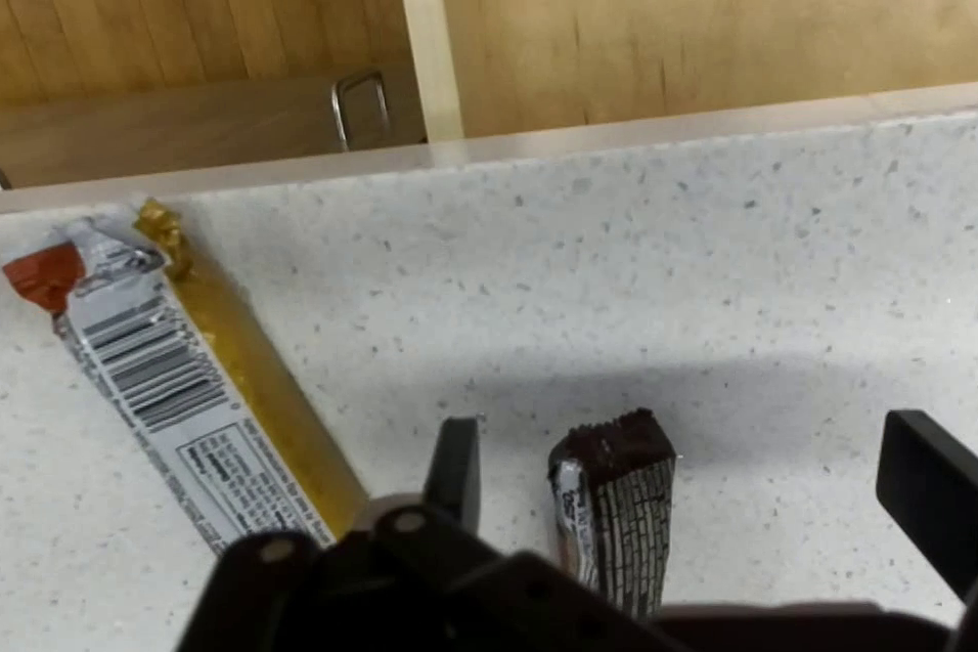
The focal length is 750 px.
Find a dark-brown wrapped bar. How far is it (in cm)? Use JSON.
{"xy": [635, 511], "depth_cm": 20.4}
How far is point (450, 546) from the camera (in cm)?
10.6
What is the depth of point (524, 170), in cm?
18.7
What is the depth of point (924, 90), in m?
0.20
